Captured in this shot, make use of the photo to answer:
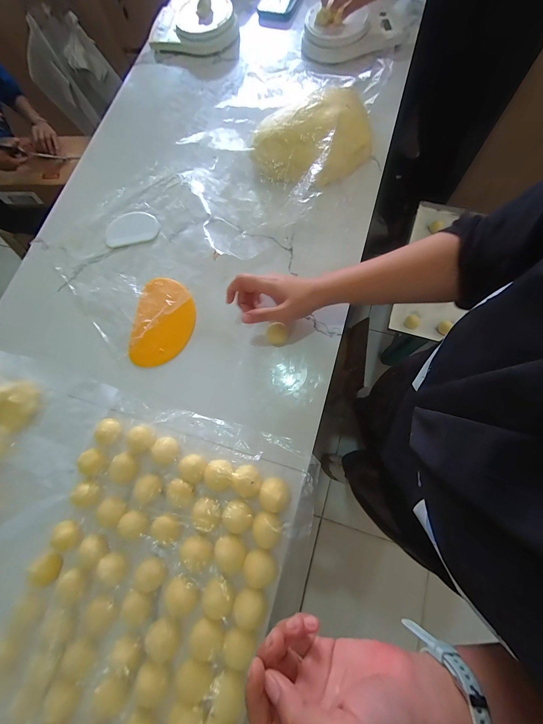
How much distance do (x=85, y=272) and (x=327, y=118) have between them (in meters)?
0.48

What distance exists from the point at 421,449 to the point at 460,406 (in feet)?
0.15

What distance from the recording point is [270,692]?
0.608ft

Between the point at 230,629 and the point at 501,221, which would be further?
the point at 230,629

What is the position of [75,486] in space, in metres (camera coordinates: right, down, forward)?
(-0.268, 0.171, 0.395)

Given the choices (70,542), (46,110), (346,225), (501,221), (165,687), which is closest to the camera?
(501,221)

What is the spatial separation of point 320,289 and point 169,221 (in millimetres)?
322

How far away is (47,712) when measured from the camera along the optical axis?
1.062ft

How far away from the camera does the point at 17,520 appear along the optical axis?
1.269ft

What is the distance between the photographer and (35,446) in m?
0.42

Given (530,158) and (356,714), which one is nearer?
(356,714)

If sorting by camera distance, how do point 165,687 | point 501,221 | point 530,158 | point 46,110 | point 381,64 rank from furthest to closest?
1. point 46,110
2. point 530,158
3. point 381,64
4. point 165,687
5. point 501,221

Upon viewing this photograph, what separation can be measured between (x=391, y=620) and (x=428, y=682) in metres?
0.98

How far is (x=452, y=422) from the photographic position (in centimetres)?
18.8

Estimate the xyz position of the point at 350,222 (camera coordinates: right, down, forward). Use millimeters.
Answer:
(130, -230, 478)

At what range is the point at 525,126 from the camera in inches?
33.27

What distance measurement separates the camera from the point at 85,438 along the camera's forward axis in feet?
1.40

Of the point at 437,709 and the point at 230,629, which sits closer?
the point at 437,709

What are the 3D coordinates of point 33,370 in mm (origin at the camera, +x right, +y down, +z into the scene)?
(-376, 14, 456)

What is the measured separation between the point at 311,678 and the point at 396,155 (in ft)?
4.47

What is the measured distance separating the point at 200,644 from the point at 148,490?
18.4 cm

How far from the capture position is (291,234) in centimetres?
49.3

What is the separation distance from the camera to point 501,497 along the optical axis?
155mm
